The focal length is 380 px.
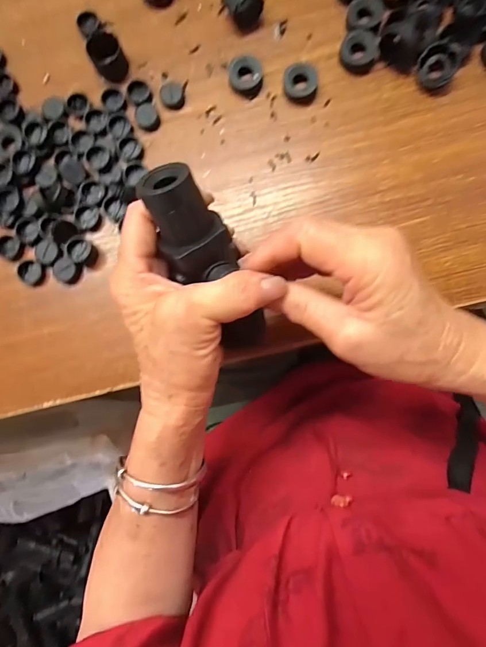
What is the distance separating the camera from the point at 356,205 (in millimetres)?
310

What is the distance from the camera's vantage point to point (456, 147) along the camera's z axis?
0.312 m

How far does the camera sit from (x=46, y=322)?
32.1 cm

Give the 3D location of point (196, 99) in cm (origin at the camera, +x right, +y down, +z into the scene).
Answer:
(-4.1, -19.7, 33.0)

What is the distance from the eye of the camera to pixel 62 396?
317 millimetres

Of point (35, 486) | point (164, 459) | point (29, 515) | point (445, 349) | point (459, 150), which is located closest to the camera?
point (445, 349)

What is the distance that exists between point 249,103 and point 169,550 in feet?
1.202

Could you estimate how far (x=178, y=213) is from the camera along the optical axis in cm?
19.6

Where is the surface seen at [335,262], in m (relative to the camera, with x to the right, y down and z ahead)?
(0.048, -0.032, 0.196)

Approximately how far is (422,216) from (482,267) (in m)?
0.063

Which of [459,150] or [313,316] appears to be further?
[459,150]

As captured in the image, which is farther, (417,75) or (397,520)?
(417,75)

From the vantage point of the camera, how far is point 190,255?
20.7cm

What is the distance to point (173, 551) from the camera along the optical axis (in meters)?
0.276

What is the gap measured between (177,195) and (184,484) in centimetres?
19.6

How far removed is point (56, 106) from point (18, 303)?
0.582 ft

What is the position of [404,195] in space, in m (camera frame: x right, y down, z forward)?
(0.134, -0.106, 0.311)

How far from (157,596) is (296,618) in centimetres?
12.1

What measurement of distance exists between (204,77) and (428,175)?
212 mm

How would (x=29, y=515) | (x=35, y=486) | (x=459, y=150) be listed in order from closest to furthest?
(x=459, y=150), (x=35, y=486), (x=29, y=515)

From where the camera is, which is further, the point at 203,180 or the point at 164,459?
the point at 203,180

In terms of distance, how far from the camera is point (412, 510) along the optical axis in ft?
0.847

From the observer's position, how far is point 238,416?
15.41 inches
